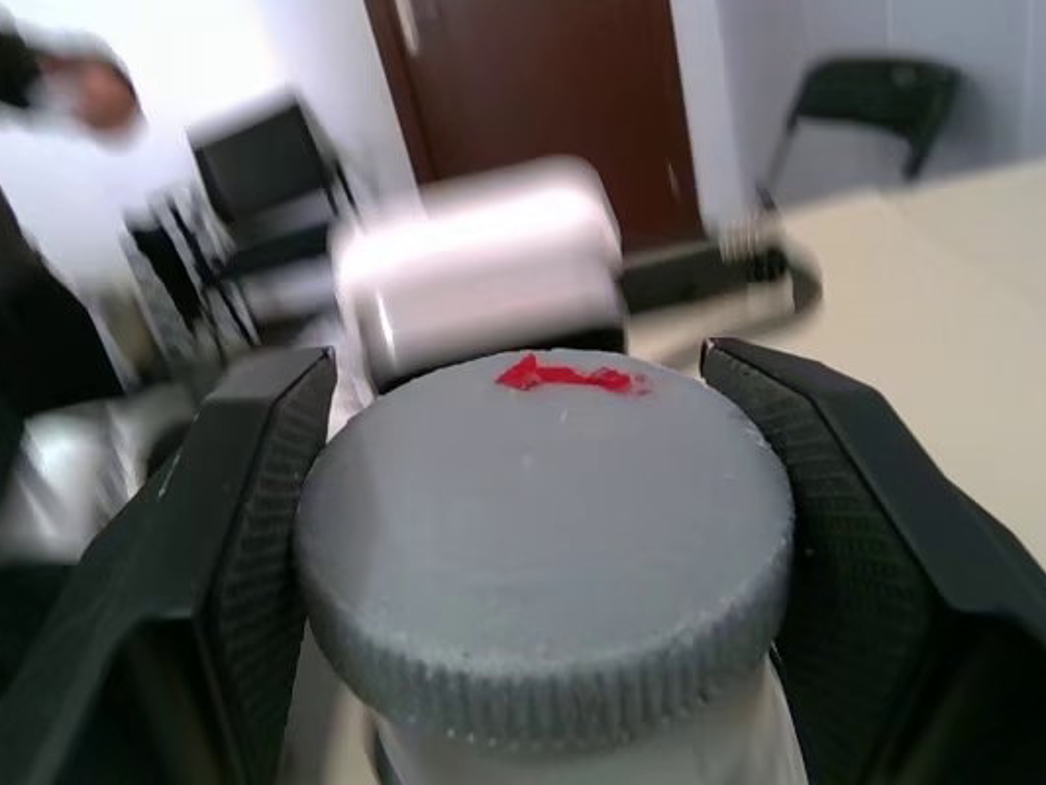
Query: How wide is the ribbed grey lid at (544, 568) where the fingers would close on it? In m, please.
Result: 0.044
